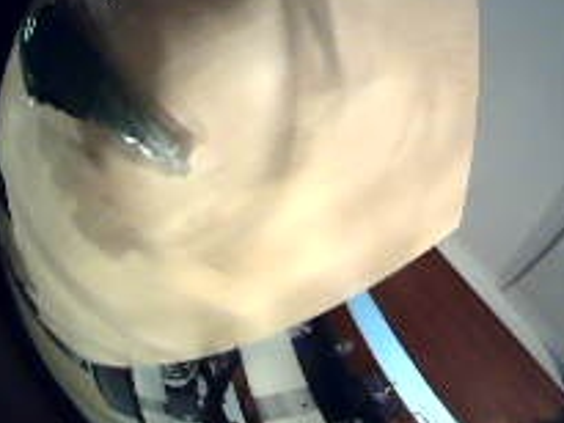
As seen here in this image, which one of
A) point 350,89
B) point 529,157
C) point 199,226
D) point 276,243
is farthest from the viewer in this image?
point 529,157

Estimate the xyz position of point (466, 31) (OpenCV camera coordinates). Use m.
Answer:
(0.097, -0.104, 0.055)

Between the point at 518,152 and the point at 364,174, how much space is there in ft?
2.330

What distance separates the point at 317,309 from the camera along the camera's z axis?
0.252m

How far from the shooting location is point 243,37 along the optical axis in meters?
0.065

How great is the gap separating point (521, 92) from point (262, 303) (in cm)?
73.5

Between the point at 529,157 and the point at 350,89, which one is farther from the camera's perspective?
the point at 529,157

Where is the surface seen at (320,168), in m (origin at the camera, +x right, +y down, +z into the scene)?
(0.021, -0.023, 0.113)

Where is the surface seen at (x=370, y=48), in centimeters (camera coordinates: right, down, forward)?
(3.4, -7.4, 6.8)

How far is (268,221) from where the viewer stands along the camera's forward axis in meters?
0.133

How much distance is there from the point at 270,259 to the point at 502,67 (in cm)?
71.2

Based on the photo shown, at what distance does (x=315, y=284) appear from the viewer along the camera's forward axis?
20.4 cm

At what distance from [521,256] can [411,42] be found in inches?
43.71

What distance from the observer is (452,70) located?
0.073 metres

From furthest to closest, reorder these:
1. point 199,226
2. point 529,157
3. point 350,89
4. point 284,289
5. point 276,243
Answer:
point 529,157, point 284,289, point 276,243, point 199,226, point 350,89

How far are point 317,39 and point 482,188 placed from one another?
0.983 metres

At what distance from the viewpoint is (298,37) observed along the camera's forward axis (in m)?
0.066

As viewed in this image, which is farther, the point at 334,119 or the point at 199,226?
the point at 199,226

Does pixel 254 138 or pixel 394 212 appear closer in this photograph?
pixel 254 138

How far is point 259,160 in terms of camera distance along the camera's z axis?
0.104 m

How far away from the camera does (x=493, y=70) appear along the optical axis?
272 millimetres

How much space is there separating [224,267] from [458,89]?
20.6cm

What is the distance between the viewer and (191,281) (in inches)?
6.45
